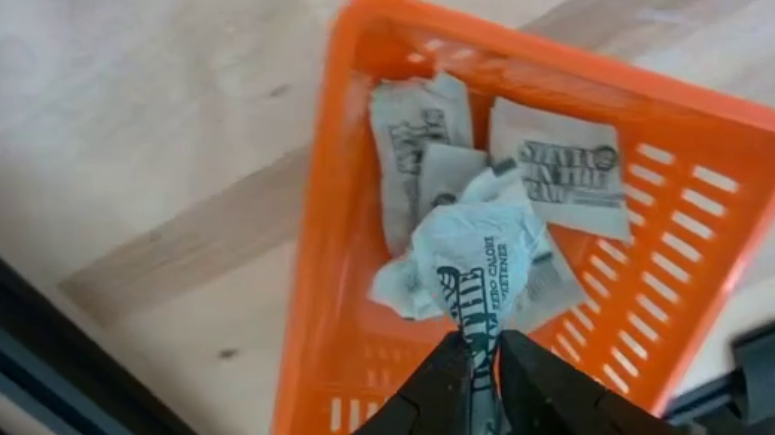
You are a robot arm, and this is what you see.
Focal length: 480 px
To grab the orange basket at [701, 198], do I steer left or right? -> right
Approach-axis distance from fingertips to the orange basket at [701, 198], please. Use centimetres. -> approximately 3.6 centimetres
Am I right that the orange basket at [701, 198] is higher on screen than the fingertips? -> yes
